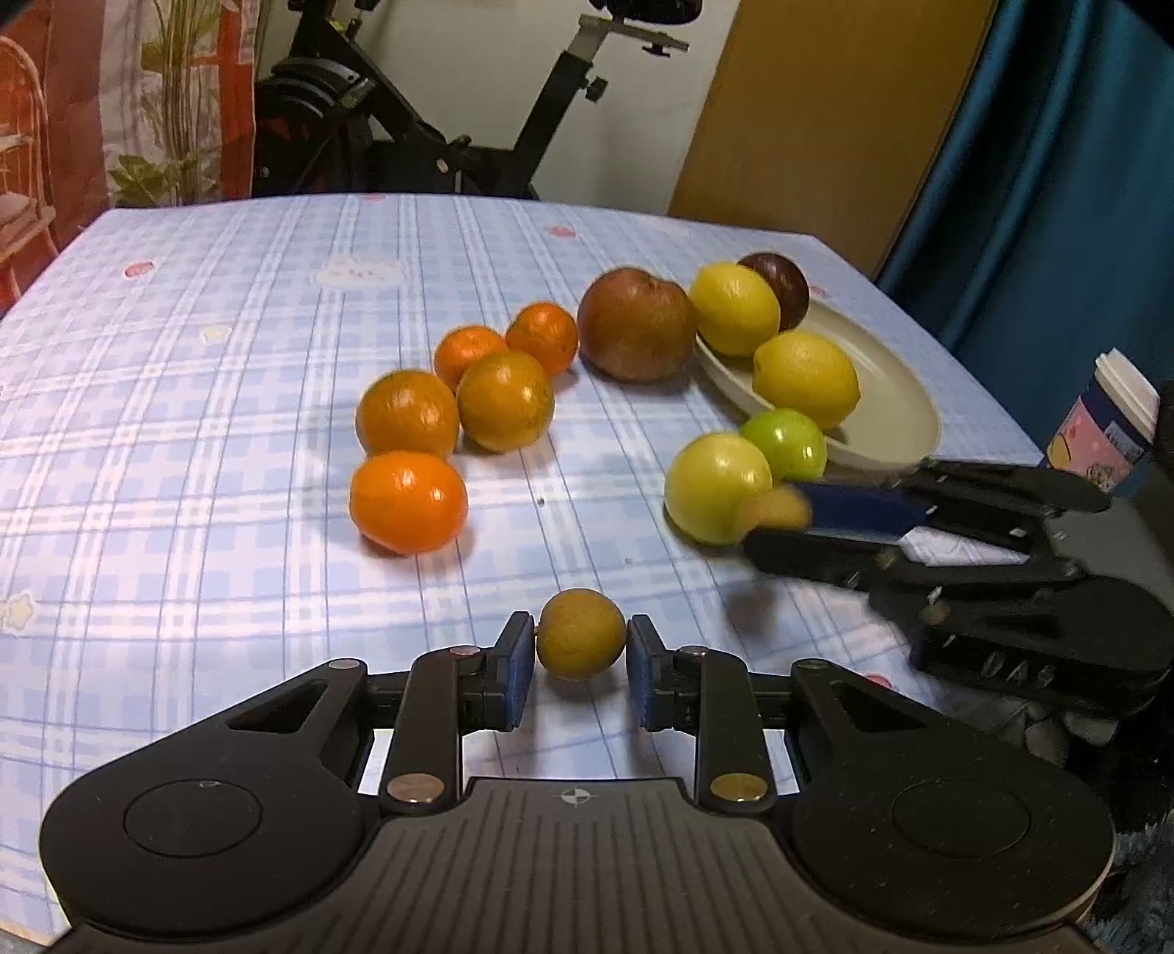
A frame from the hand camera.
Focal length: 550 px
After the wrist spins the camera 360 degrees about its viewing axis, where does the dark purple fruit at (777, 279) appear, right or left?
Right.
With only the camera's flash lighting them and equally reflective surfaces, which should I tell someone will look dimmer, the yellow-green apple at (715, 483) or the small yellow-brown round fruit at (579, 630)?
The yellow-green apple.
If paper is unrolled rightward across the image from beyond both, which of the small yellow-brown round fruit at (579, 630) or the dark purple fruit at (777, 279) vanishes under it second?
The dark purple fruit.
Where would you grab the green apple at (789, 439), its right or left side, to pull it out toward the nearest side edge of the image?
Right.
